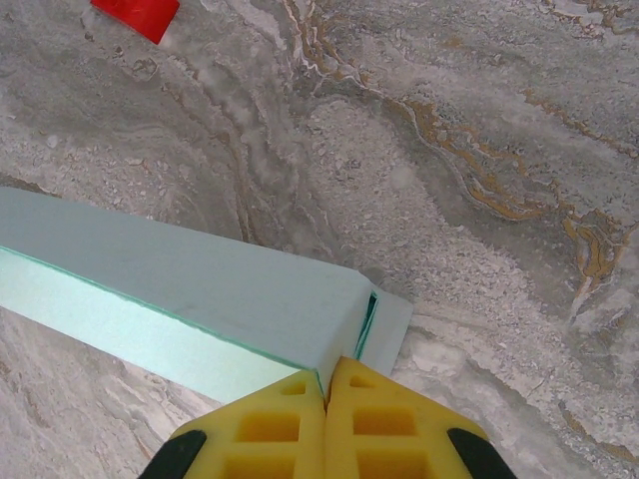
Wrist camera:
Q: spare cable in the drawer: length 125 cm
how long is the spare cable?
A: The spare cable is 125 cm long.
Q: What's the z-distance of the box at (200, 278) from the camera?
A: 10.8 centimetres
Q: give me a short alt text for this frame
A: Yellow gripper fingers at the end of a long pale box on a grey marbled surface.
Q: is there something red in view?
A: Yes, near the top left.
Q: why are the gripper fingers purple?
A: They aren't, they're yellow.
